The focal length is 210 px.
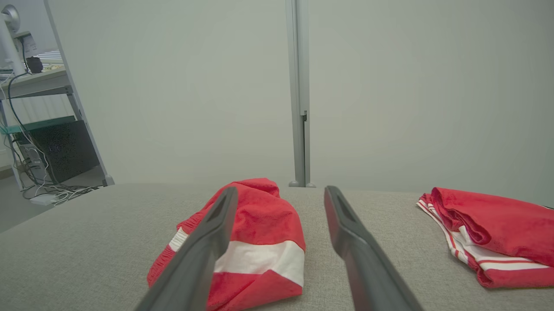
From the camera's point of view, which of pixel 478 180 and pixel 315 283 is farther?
pixel 478 180

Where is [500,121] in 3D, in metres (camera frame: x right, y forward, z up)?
(0.622, 0.566, 0.143)

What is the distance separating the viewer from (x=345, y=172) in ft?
2.471

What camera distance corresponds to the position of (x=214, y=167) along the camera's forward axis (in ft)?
2.975

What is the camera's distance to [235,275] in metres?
0.218

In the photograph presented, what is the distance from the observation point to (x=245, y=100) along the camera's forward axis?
2.500 ft

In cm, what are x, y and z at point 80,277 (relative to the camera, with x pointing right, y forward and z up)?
(-25.6, 26.7, -13.8)

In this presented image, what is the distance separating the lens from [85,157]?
181.1cm

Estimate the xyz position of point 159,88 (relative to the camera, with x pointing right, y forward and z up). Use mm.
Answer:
(-457, 827, 329)

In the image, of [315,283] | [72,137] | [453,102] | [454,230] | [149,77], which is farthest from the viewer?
[72,137]

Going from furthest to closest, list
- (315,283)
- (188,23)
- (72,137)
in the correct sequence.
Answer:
(72,137), (188,23), (315,283)

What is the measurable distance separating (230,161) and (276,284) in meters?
0.714

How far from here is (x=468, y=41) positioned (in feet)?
1.714

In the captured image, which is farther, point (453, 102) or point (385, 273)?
point (453, 102)

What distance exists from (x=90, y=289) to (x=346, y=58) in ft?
2.437

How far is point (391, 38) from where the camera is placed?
570mm

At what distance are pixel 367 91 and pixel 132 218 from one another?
679 millimetres

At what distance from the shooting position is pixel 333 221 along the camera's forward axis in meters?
0.088

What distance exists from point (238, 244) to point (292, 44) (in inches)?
25.35

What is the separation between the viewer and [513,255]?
0.746 feet

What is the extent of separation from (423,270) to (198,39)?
2.829ft

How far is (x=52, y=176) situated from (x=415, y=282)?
7.168ft

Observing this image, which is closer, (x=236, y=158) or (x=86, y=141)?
(x=236, y=158)
